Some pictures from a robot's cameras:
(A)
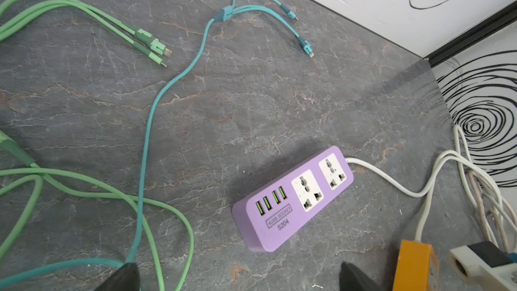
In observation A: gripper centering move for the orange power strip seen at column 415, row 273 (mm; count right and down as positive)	+212, +153
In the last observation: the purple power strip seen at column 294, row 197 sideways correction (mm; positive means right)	+59
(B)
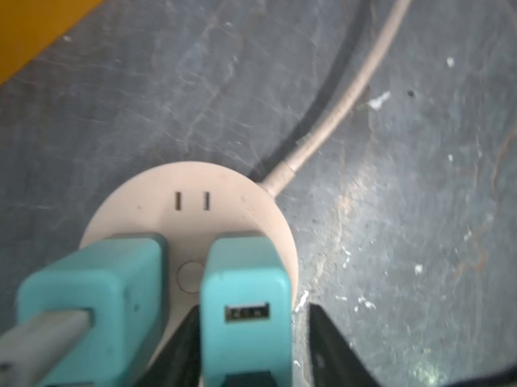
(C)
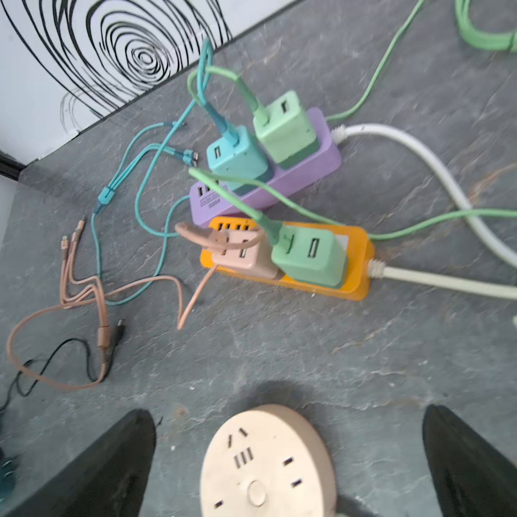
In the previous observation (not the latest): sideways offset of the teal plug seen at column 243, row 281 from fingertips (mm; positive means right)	-3
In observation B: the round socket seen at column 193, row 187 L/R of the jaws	left
